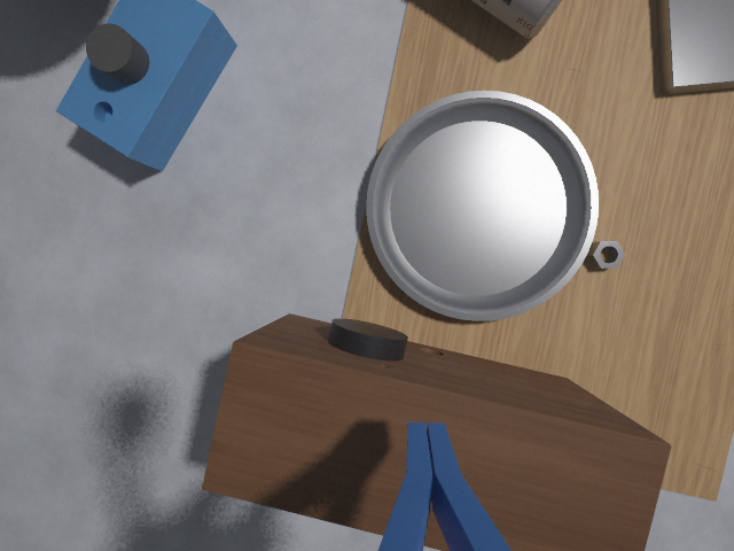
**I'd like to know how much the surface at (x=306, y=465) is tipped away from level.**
0°.

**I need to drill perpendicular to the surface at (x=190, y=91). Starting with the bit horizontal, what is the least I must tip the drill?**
0°.

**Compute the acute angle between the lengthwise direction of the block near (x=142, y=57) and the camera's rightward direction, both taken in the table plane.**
58°.

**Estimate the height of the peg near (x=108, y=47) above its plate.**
2 centimeters.

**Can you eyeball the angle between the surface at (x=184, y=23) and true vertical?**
90°.

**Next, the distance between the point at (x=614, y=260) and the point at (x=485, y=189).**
10 centimeters.

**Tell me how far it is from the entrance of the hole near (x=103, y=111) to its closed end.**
1 centimeter.

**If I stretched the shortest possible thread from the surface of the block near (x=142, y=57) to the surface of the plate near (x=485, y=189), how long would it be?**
14 centimeters.

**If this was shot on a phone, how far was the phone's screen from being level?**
3°.

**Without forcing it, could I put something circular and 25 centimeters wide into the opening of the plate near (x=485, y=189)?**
No.

